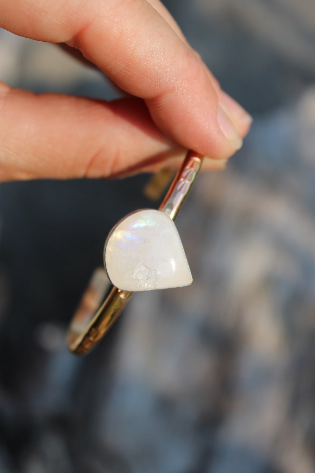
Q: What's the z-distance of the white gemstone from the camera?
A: 99 millimeters
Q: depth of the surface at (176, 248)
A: 100 millimeters
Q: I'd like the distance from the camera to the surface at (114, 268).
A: 99 millimeters
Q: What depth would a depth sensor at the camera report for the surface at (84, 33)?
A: 102 millimeters
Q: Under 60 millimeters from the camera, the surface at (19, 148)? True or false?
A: false
